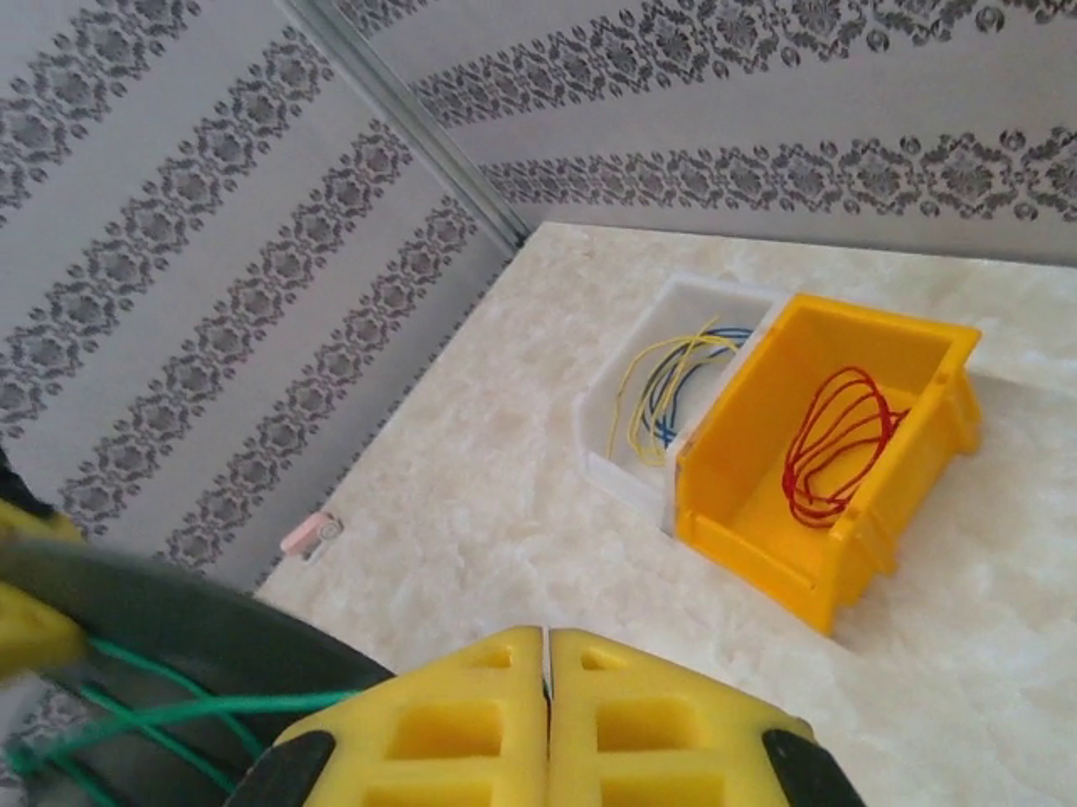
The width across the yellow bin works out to 0.13 meters.
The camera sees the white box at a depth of 0.53 meters.
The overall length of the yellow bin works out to 0.18 meters.
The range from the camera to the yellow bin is 0.46 meters.
